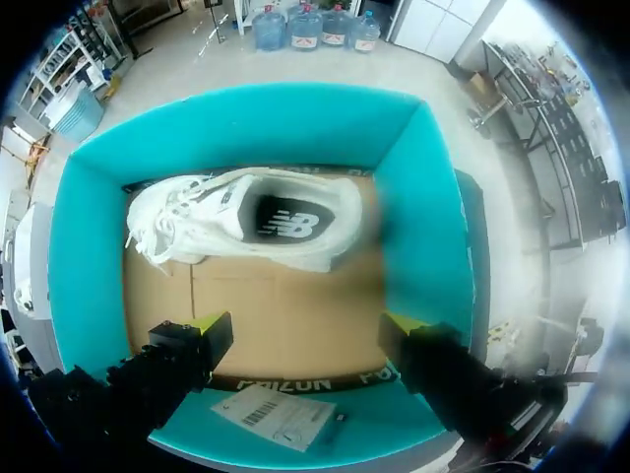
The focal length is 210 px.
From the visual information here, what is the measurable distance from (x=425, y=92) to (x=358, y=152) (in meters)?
0.35

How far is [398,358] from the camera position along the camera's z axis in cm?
8.2

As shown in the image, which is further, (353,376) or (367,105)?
(353,376)

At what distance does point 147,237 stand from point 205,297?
0.11 meters

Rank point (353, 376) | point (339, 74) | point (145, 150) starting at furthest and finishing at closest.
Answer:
point (339, 74) → point (353, 376) → point (145, 150)

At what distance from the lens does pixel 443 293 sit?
0.450 ft

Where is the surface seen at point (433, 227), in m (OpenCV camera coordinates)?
(0.104, -0.010, 0.150)

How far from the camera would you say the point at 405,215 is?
0.651ft

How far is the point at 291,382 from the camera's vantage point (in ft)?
0.71

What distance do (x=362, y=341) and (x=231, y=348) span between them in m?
0.17

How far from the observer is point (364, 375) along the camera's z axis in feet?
0.72

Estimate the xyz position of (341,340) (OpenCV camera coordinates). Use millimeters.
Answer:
(41, 127, 237)

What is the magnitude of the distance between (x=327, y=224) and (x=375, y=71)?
0.42 meters

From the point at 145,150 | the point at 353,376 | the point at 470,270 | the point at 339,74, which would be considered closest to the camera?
the point at 470,270

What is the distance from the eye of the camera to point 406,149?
17.4 cm

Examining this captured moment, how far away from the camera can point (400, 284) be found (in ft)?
0.70

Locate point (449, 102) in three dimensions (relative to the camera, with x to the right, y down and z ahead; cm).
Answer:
(35.2, -33.9, 34.4)

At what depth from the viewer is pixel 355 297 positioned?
0.24 metres

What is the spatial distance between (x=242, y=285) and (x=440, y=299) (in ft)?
0.70

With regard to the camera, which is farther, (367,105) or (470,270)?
(367,105)

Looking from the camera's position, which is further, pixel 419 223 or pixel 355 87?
pixel 419 223

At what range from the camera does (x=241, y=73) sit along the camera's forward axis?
0.32 metres

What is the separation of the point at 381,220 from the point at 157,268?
31.5 cm
